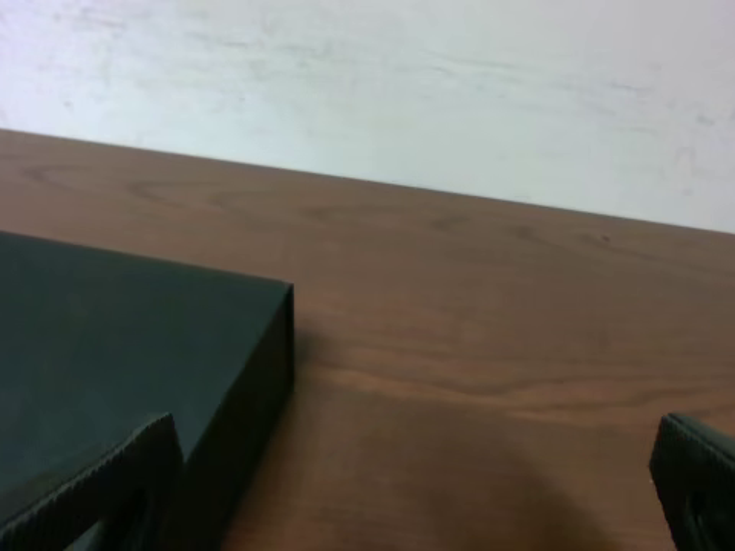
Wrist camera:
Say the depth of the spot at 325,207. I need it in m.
0.550m from the camera.
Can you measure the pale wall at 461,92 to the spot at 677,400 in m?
Close to 0.372m.
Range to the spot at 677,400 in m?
The depth is 0.341m.
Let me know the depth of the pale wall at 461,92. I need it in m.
Roughly 0.537m from the viewpoint.
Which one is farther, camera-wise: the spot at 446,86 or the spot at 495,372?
The spot at 446,86 is the farther one.
